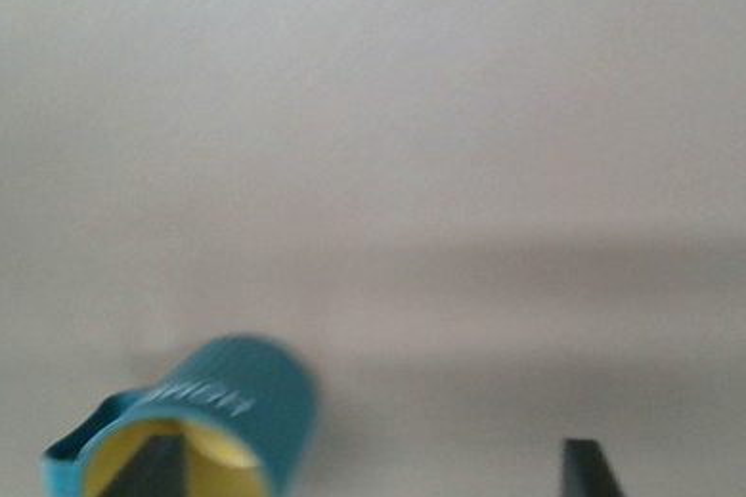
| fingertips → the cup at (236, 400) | 0.169 metres |
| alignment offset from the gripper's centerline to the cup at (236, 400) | 0.070 metres to the left, 0.045 metres down |
